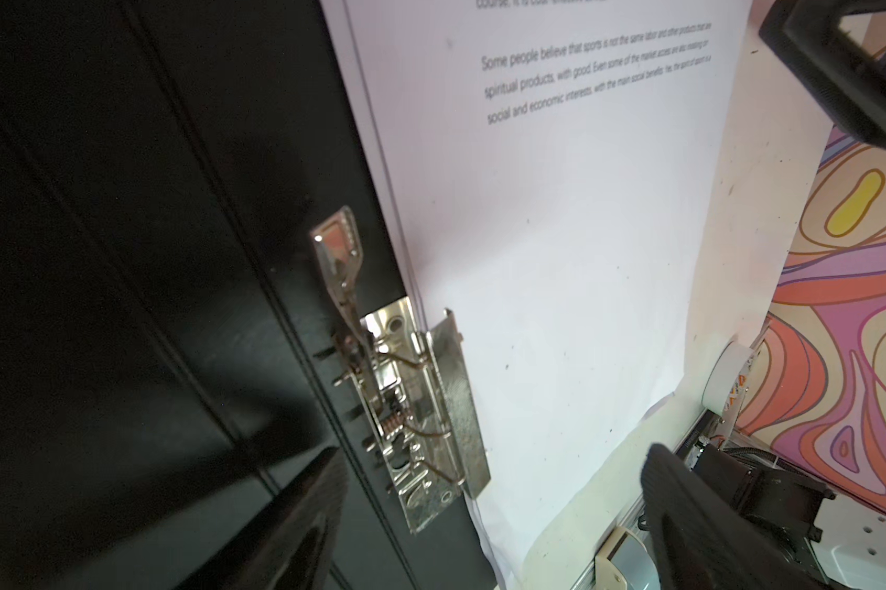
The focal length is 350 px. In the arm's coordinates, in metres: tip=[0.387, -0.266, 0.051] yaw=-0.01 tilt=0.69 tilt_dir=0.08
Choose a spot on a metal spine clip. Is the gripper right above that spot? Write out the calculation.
Metal spine clip: pixel (418, 413)
Where the gripper would land: (452, 437)
Error right in the image ≈ -0.001 m
Error up in the image ≈ -0.005 m (measured in the arm's xy plane; from this camera angle, the point appears above the landing spot)
Image right, in the arm's axes = (cos(yaw), sin(yaw)) = (cos(-0.01), sin(-0.01)) = (1.000, -0.010)
Image up, in the arm's axes = (-sin(yaw), cos(yaw)) = (0.010, 1.000)
Move = error right · image right + error up · image up = -0.001 · (1.000, -0.010) + (-0.005) · (0.010, 1.000) = (-0.001, -0.005) m
Goal = tip + move = (0.387, -0.266) + (-0.001, -0.005) = (0.386, -0.271) m
Distance to move = √((-0.001)² + (-0.005)²) = 0.005 m
Lined up (within 0.02 m)? 0.005 < 0.02, so yes
